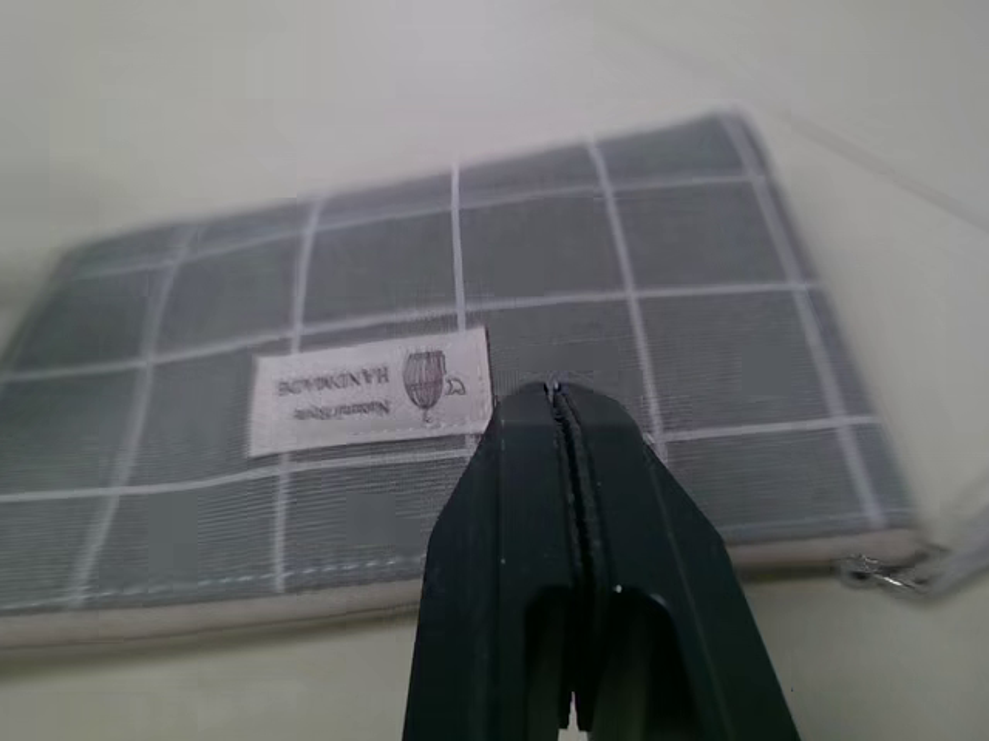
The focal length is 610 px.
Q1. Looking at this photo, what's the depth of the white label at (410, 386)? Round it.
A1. Roughly 14 centimetres.

